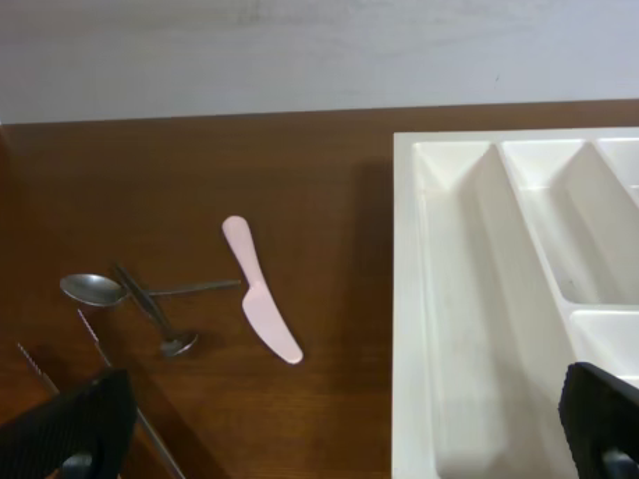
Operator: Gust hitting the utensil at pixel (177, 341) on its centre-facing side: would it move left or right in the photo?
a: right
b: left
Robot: b
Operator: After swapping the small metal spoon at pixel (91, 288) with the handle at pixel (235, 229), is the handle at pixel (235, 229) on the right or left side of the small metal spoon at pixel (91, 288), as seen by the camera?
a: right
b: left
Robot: b
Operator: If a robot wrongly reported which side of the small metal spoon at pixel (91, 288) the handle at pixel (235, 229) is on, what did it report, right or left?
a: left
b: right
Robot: a
